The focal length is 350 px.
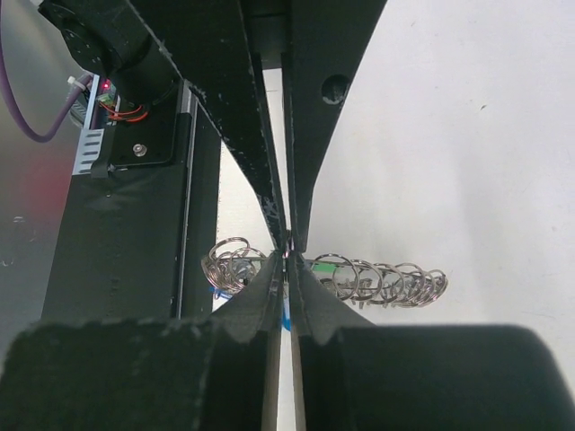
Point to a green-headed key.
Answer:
(325, 262)

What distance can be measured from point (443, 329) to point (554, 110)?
1.339 ft

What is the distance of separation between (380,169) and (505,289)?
0.150 meters

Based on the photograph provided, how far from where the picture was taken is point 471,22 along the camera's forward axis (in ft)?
1.266

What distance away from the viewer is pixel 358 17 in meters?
0.079

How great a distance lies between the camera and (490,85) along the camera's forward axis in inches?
14.03

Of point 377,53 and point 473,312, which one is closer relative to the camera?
point 473,312

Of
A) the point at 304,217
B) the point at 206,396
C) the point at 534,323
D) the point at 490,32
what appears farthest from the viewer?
the point at 490,32

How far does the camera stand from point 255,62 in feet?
0.297

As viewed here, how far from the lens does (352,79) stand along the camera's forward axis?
3.73 inches

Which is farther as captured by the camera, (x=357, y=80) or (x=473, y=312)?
(x=357, y=80)

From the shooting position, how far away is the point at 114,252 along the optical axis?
1.118 ft

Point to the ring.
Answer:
[386, 280]

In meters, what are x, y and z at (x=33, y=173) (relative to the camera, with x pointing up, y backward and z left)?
(0.052, -0.386, 0.283)

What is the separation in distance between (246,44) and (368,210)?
262 mm

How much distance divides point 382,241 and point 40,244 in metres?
0.340

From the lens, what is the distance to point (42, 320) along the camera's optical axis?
0.326 m

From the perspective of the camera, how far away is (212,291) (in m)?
0.324

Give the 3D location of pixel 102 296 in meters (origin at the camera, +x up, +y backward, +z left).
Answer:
(-0.072, -0.327, 0.175)
